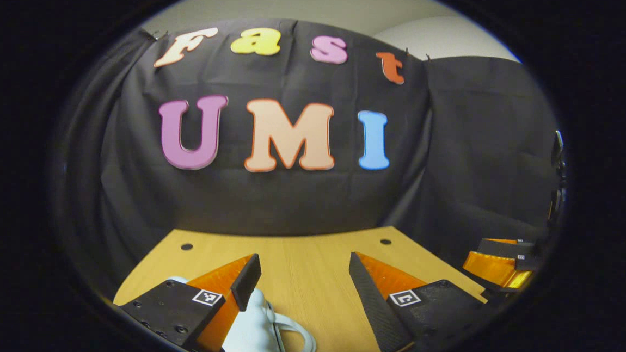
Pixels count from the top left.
Checking: how far is the wooden table at (x=307, y=266) from my camera right now? I need it in metres. Just the number.
0.49
Please tell me the depth of the point at (x=343, y=61) as seen from the camera. I need it in metres. Just the number.
0.63
At what distance from the camera does the point at (x=278, y=73) appear? I need it in metres. Just the number.
0.56
Estimate how far from the lens the point at (x=290, y=76) is. I need it in metres. Just the number.
0.58
